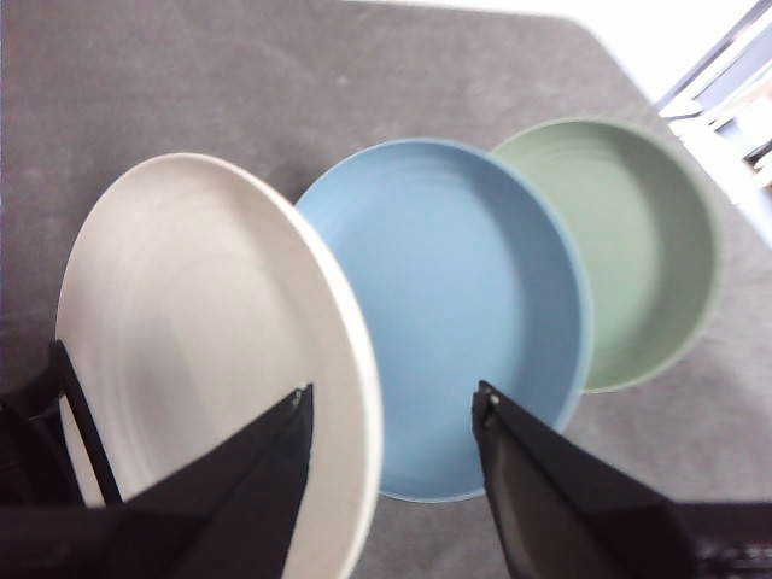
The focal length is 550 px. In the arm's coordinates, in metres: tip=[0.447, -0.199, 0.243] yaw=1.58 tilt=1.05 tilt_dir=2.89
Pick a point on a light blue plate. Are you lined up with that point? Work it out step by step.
Light blue plate: at (462, 270)
Going straight down, the gripper lands at: (227, 569)
Offset right in the picture ≈ 0.085 m
Offset up in the picture ≈ 0.138 m
Picture right, in the arm's axes = (cos(yaw), sin(yaw)) = (cos(1.58), sin(1.58)) = (-0.009, 1.000)
Picture up, in the arm's axes = (-sin(yaw), cos(yaw)) = (-1.000, -0.009)
Move = offset right × picture right + offset up × picture up = 0.085 × (-0.009, 1.000) + 0.138 × (-1.000, -0.009) = (-0.139, 0.084) m
New position = tip + move = (0.447, -0.199) + (-0.139, 0.084) = (0.308, -0.115) m
Distance to move = √((-0.139)² + 0.084²) = 0.162 m
Lined up (within 0.02 m)? 0.162 ≥ 0.02, so no
